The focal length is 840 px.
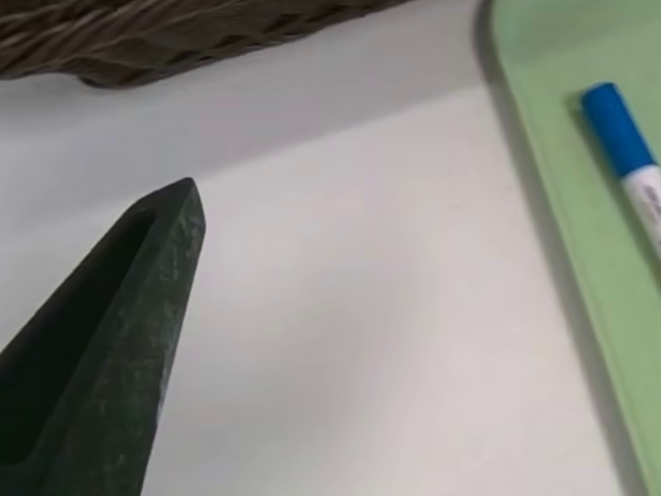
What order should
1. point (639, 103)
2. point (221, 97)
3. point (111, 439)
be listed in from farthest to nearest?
point (221, 97), point (639, 103), point (111, 439)

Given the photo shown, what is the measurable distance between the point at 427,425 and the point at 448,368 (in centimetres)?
2.2

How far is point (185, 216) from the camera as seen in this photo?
116mm

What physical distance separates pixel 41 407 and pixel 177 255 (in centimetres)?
3.3

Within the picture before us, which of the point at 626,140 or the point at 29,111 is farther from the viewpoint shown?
the point at 29,111

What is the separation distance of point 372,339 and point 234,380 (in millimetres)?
56

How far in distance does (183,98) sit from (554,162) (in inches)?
6.32

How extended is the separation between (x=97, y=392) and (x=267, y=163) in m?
0.271

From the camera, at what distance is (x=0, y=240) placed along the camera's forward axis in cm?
37.1

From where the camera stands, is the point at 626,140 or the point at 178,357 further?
the point at 178,357

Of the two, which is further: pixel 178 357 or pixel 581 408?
pixel 178 357

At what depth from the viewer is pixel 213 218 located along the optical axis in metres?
0.351

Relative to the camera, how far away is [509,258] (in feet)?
1.041

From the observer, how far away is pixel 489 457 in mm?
300

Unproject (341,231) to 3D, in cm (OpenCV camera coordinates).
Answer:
(0.5, -0.6, 33.6)

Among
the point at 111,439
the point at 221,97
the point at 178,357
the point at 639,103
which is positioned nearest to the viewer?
the point at 111,439

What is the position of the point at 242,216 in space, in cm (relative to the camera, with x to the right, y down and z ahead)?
(-3.5, -1.3, 34.8)

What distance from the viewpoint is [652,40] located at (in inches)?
12.73

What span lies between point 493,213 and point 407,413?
8.4 cm

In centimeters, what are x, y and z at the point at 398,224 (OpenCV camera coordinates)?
(2.8, -0.9, 33.1)

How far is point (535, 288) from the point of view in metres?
0.312

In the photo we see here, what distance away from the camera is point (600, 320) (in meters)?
0.300

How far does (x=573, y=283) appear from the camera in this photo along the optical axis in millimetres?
309
